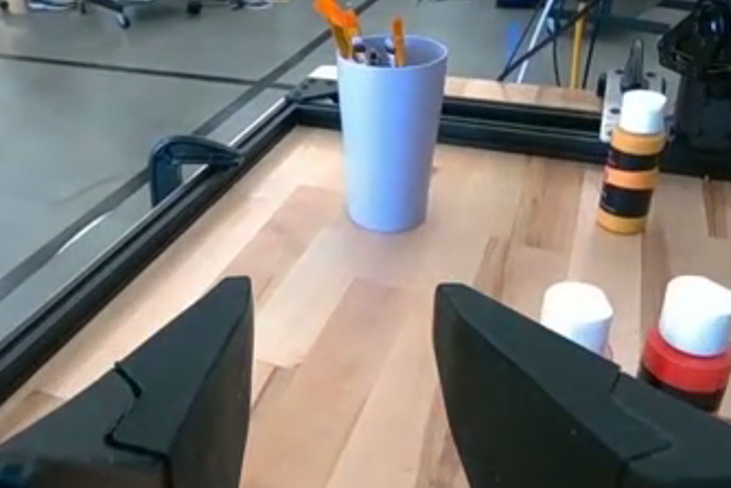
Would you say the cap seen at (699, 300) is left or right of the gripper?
Right
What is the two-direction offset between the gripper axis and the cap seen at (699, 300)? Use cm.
15.7cm right / 8.4cm down
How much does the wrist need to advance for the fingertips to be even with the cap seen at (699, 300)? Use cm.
15.4cm
